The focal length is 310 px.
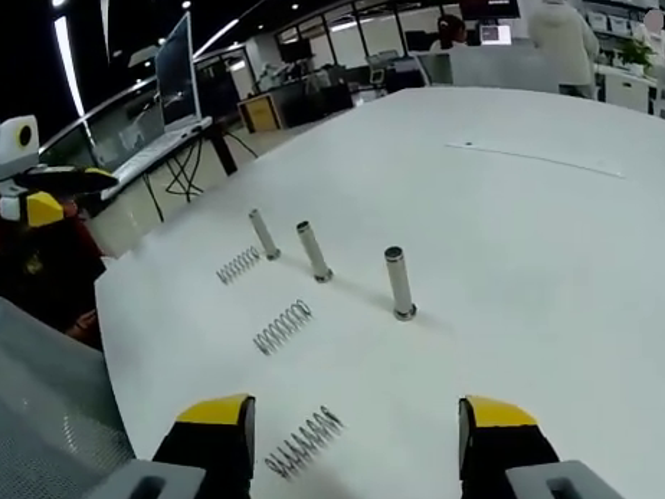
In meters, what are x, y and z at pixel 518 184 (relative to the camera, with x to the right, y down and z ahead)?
(0.224, -0.083, 0.315)

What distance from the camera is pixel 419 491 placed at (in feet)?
0.38

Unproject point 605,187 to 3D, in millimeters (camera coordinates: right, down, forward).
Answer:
(338, -86, 262)

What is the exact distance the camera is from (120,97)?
434.8 centimetres

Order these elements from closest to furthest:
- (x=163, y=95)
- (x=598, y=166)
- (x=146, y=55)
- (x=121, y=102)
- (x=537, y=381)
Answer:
(x=537, y=381) → (x=598, y=166) → (x=163, y=95) → (x=146, y=55) → (x=121, y=102)

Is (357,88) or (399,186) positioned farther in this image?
(357,88)

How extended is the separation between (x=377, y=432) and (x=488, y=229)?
0.695 ft

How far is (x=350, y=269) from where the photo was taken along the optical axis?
279 mm

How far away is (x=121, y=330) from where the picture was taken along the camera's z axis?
0.32 metres

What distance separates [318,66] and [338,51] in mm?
548

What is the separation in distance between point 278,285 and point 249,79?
6.32 m

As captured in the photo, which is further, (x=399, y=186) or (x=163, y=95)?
(x=163, y=95)

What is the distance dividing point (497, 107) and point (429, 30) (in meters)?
5.97

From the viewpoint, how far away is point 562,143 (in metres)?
0.38

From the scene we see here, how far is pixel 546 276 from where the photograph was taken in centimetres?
20.0

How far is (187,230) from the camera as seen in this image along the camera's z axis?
492mm

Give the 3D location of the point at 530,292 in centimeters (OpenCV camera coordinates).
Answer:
(15.0, 3.1, 19.5)

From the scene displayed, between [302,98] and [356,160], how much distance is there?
4.94 meters

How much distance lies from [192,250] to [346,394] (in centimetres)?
33.6

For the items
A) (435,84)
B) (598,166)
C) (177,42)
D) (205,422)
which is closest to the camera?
(205,422)

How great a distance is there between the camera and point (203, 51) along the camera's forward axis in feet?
16.16

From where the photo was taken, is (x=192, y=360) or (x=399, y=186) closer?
(x=192, y=360)

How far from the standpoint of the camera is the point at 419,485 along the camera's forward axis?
0.393 ft
